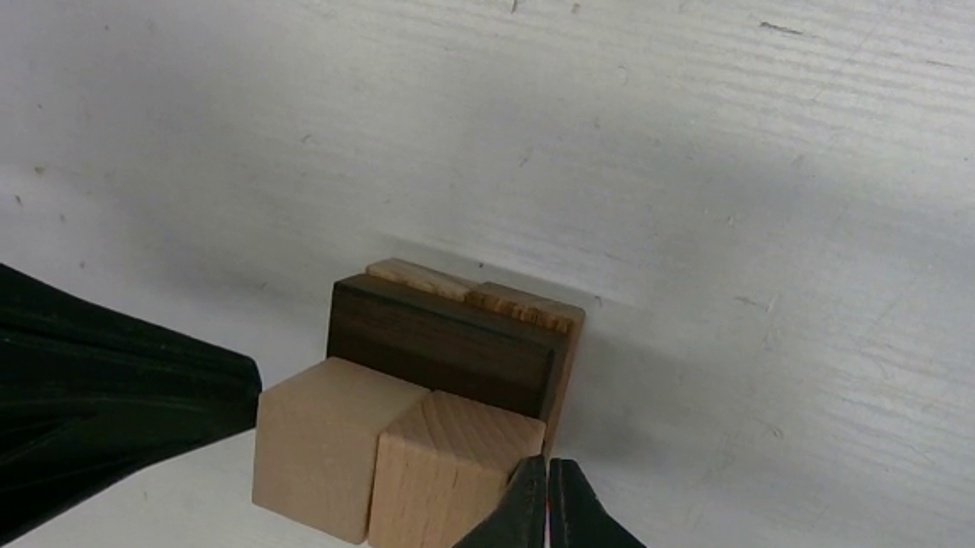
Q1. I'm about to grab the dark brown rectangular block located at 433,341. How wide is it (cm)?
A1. roughly 2.2 centimetres

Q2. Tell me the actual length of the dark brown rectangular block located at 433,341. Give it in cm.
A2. roughly 6.0 centimetres

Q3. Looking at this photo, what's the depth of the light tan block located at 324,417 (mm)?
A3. roughly 147 millimetres

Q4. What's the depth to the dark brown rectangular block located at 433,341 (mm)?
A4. roughly 163 millimetres

